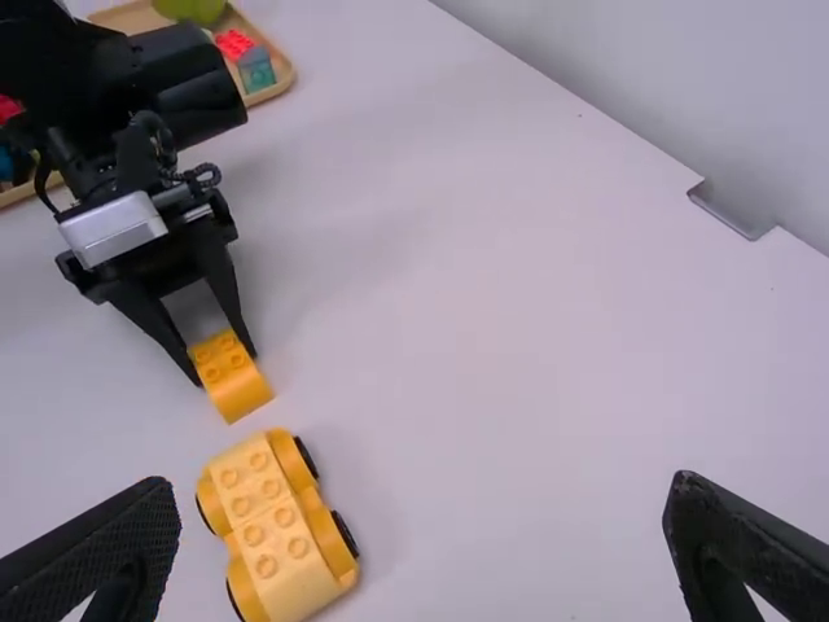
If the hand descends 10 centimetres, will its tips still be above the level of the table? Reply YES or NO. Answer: YES
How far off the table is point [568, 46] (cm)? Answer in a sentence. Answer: It's 2.3 centimetres up.
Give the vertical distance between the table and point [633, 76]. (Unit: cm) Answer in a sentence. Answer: It's 2.9 centimetres up.
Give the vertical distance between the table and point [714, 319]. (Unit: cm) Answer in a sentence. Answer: Its height is 0.0 centimetres.
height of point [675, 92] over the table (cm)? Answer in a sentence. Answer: It's 3.6 centimetres up.
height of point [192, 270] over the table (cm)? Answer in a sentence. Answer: Its height is 5.4 centimetres.
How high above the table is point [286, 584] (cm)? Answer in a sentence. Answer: Its height is 3.3 centimetres.
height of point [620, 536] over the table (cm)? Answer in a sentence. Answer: Its height is 0.0 centimetres.
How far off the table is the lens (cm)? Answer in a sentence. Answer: The camera is at 29.3 centimetres.
